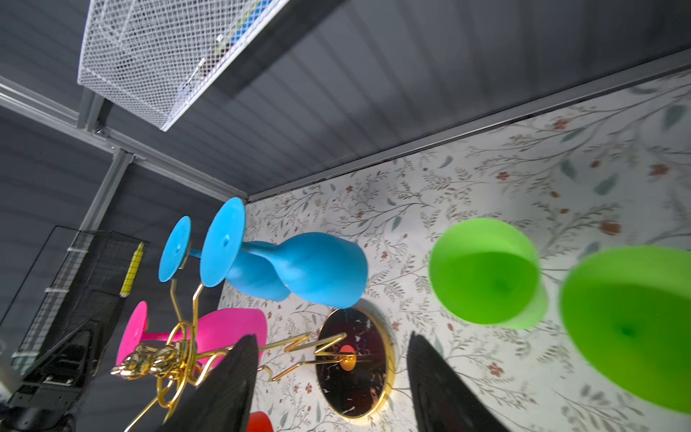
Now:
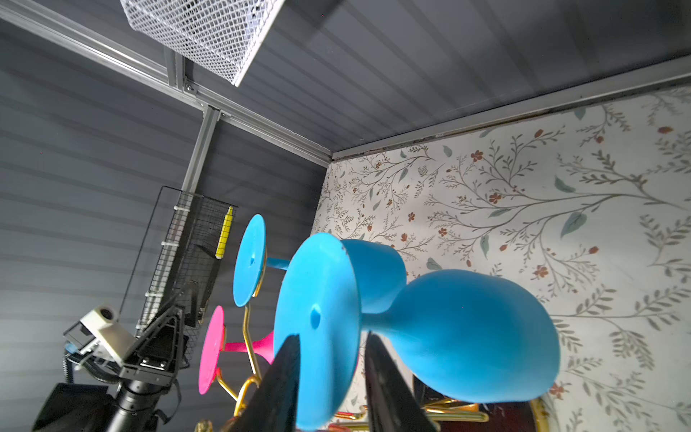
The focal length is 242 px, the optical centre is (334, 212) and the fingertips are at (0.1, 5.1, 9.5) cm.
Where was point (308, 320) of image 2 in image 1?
[224, 247]
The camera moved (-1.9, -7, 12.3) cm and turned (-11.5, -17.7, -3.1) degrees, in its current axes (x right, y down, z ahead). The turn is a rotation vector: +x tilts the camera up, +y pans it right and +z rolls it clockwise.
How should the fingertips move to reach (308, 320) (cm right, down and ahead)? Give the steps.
Match in image 1: (224, 247)
Lens distortion: small
With the camera's turn undone = (224, 247) rotated by (11.5, 17.7, 3.1) degrees = (306, 193)
Parallax in y = 193 - 320 = -127 px
Pixels from centre = 193 - 212 = -19 px
Depth = (focal length × move down - pixels from centre × move ahead) / parallax = (242 × (-7) - (-19) × 12.3) / (-127) = (-1694 - (-233.7)) / (-127) = -1460.3 / (-127) = 11.5 cm
Right of the camera ≈ -1.3 cm
Down from the camera ≈ 4.8 cm
From the fingertips = (right, down, depth) - fingertips = (-1.3, 4.8, 11.5) - (0.1, 5.1, 9.5) = (-1.4, -0.3, 2.0) cm
Between the fingers? no
